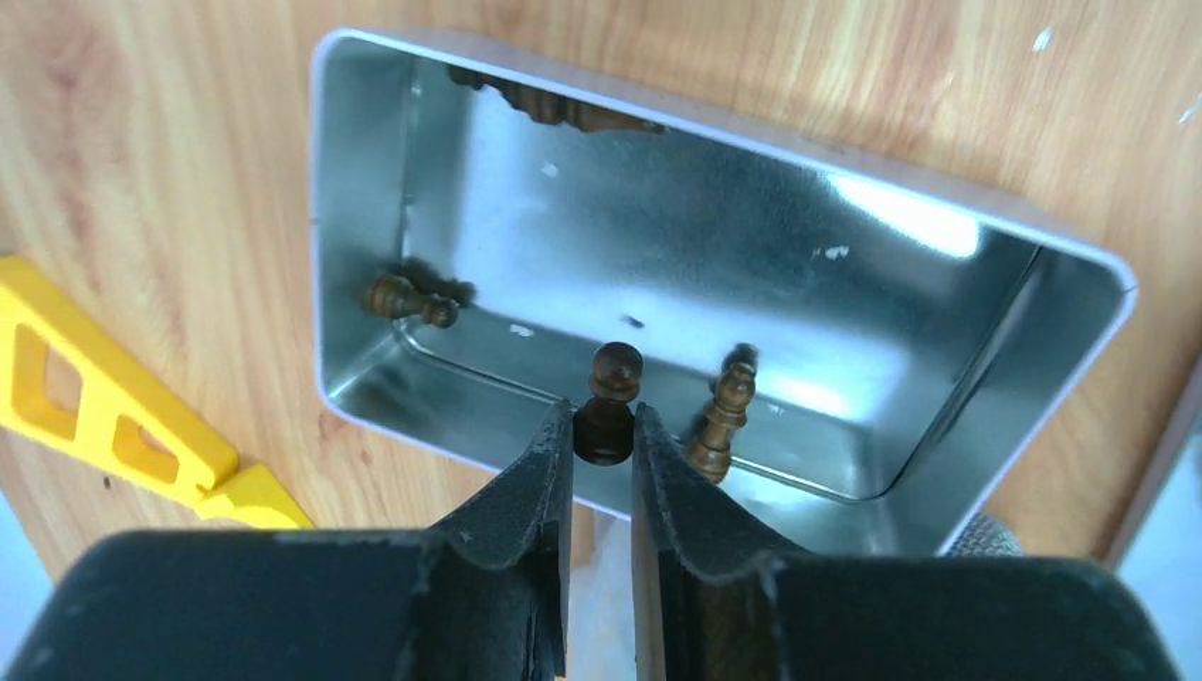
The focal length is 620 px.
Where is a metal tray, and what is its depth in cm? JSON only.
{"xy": [712, 234], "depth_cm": 18.9}
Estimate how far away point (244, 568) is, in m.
0.034
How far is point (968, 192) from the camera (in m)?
0.145
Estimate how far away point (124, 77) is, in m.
0.214
